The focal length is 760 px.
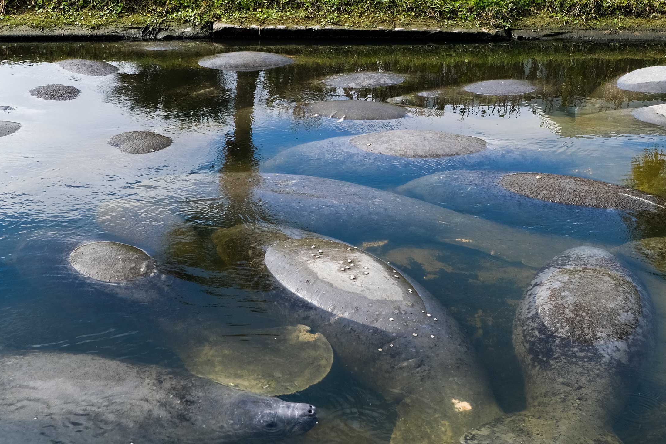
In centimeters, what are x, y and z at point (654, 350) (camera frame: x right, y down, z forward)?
(173, 69, 409)

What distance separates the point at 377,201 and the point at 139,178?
199cm

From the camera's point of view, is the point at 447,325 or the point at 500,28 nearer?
the point at 447,325

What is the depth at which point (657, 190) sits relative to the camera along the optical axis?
6343 millimetres

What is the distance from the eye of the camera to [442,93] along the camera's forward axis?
30.2ft

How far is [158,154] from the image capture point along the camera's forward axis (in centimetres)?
680

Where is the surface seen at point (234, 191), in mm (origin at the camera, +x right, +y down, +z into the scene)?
(-768, -232, 5946)

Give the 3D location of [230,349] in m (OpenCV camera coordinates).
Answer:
(-0.55, 0.68, 4.04)

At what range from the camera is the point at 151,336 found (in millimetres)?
4142

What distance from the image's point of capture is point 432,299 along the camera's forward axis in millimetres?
4484

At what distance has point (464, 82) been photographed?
386 inches

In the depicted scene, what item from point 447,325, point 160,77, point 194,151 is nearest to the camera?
point 447,325

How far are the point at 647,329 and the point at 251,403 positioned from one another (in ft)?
7.35

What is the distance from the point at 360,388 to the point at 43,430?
149cm

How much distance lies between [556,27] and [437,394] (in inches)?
375

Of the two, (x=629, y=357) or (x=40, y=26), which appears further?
(x=40, y=26)

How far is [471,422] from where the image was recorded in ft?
11.6

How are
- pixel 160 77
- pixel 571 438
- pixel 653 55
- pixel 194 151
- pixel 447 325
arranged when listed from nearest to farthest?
pixel 571 438 → pixel 447 325 → pixel 194 151 → pixel 160 77 → pixel 653 55

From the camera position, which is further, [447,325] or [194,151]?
[194,151]

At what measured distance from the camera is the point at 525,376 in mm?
3906

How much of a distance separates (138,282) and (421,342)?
1757 mm

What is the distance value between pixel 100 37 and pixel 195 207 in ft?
22.0

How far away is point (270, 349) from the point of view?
159 inches
